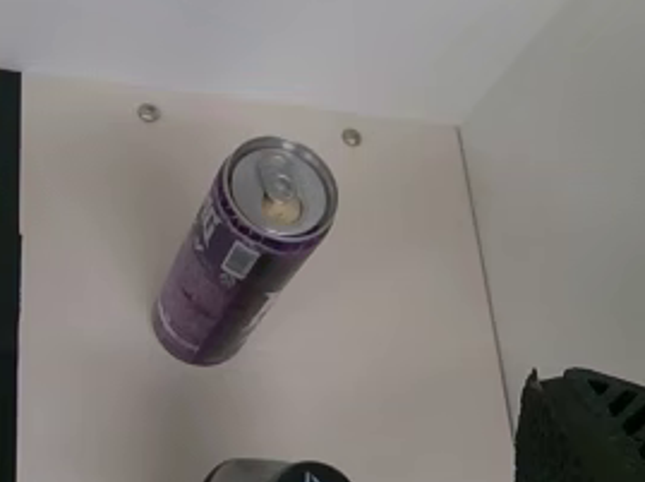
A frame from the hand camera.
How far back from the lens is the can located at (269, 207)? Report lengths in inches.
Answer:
16.5
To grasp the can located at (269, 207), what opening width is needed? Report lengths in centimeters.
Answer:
5.2
